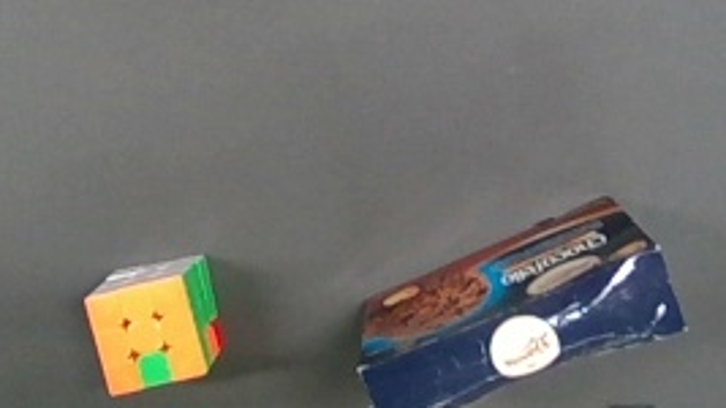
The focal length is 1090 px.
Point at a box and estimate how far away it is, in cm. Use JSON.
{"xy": [566, 289], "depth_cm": 51.5}
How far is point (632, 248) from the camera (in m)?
0.516
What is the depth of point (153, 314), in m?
0.561
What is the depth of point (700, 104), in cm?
61.7
